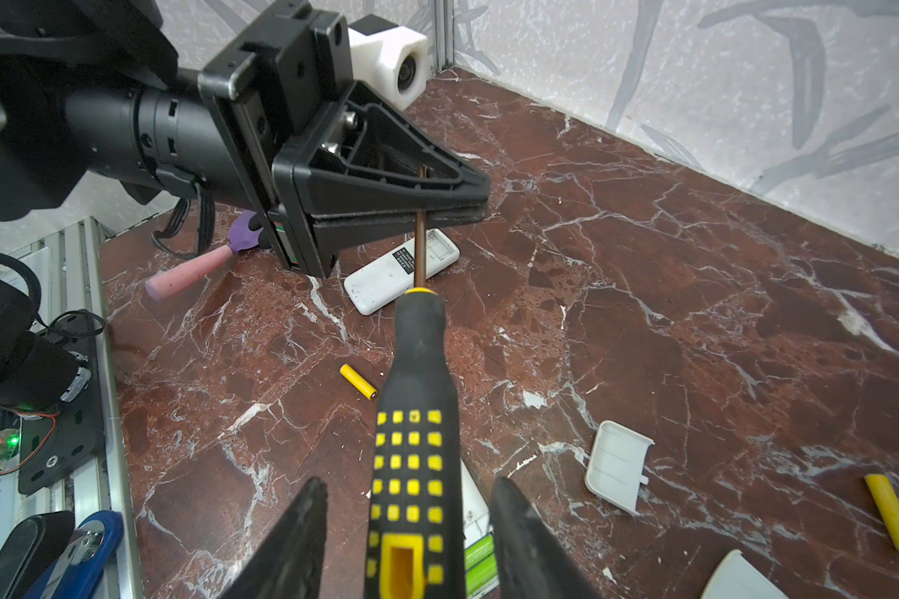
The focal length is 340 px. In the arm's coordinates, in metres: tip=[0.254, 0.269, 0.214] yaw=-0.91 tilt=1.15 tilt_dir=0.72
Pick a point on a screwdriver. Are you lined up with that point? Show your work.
Screwdriver: pixel (415, 538)
Going straight down, the gripper lands at: (400, 493)
Gap right in the image ≈ 0.005 m
Gap up in the image ≈ -0.010 m
Image right, in the arm's axes = (cos(yaw), sin(yaw)) = (cos(-0.91), sin(-0.91)) = (0.614, -0.790)
Image up, in the arm's axes = (-sin(yaw), cos(yaw)) = (0.790, 0.614)
Move = gap right * image right + gap up * image up = 0.005 * (0.614, -0.790) + (-0.010) * (0.790, 0.614) = (-0.005, -0.010) m
New position = tip + move = (0.254, 0.269) + (-0.005, -0.010) = (0.249, 0.259) m
Length of the move = sqrt((-0.005)^2 + (-0.010)^2) = 0.011 m
Lined up (within 0.02 m)? 0.011 < 0.02, so yes
